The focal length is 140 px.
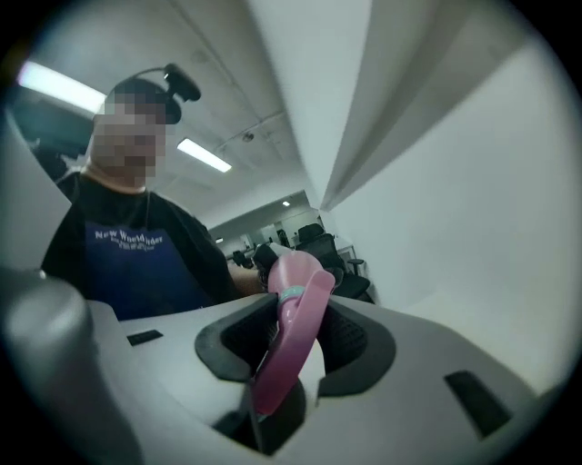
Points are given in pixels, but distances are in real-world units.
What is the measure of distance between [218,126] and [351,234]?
8.779 ft

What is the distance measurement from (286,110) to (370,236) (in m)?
1.895

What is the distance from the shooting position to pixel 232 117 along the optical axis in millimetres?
1795

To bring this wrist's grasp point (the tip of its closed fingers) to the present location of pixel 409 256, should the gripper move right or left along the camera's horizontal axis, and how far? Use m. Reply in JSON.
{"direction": "right", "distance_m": 0.562}

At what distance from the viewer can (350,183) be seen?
105.7cm

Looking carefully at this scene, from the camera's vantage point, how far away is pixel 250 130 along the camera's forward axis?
209.3 cm

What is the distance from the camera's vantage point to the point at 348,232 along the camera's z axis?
175.6cm

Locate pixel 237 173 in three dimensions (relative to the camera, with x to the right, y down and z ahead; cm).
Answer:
(-162.9, -159.8, 359.4)

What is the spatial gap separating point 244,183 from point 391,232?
3.732 meters

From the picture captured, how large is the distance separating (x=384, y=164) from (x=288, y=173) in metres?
3.148

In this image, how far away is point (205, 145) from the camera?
2.023m

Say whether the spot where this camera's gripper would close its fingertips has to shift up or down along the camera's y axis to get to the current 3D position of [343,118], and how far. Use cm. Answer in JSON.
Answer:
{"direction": "up", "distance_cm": 42.6}

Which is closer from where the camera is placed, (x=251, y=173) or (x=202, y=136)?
(x=202, y=136)

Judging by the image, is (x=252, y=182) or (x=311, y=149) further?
(x=252, y=182)

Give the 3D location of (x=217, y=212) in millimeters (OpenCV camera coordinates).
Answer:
(-2268, -463, 3709)

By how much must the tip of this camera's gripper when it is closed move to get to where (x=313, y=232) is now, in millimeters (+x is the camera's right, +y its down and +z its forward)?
(240, -10, 1588)

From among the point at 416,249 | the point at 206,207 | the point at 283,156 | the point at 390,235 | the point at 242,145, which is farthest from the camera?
the point at 206,207

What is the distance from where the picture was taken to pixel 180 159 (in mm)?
2184

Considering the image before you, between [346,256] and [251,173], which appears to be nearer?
[346,256]

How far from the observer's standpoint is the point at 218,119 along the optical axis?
1705 mm

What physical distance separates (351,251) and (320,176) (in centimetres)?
103.7

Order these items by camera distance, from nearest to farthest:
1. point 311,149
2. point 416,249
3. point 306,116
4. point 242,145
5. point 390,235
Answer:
point 416,249 < point 390,235 < point 306,116 < point 311,149 < point 242,145

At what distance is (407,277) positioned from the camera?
0.583 m

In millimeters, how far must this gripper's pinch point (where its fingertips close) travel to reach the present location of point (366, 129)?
637

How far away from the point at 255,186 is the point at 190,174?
5.603 ft

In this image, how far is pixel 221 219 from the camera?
3694 millimetres

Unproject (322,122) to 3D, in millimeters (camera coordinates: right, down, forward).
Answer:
(139, -537, 579)
